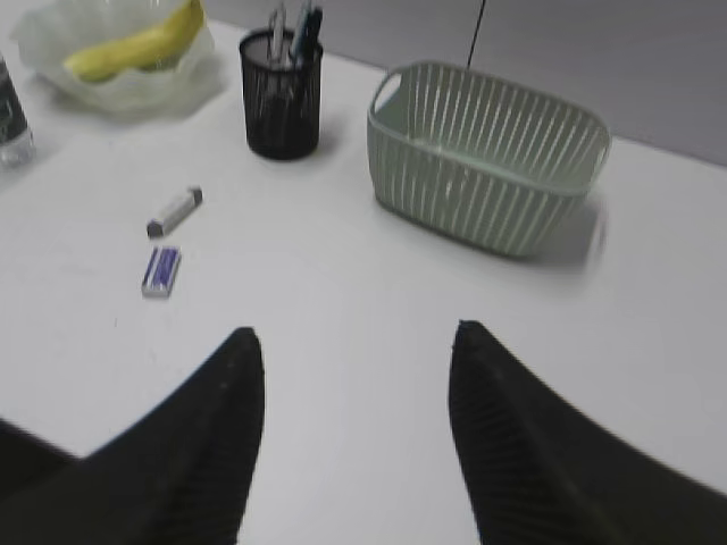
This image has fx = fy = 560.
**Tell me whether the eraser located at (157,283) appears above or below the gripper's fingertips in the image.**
Above

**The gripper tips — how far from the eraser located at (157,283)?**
Approx. 36.5 centimeters

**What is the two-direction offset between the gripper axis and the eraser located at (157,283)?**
Left by 15.7 centimeters, down by 13.4 centimeters

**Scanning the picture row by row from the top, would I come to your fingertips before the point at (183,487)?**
Yes

